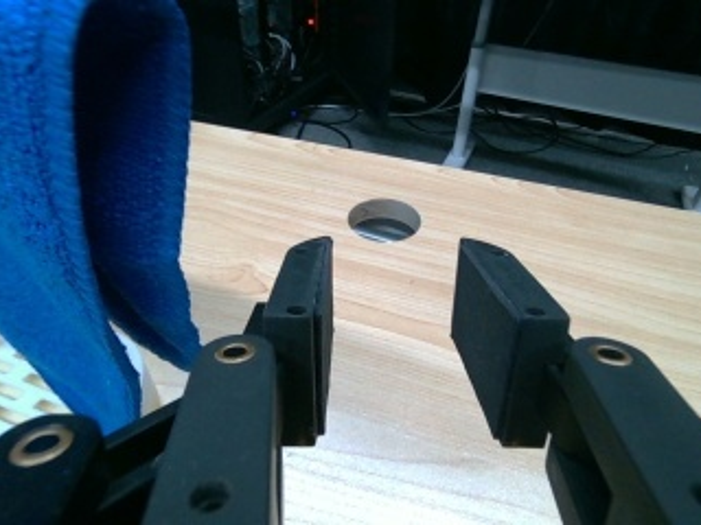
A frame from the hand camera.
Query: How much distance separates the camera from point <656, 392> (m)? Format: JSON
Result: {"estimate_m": 0.060}
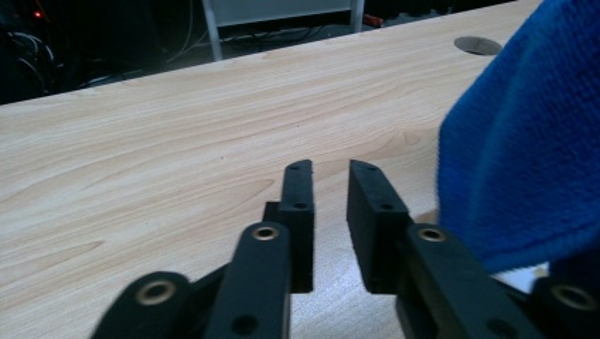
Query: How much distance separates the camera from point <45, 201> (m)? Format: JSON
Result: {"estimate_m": 0.181}
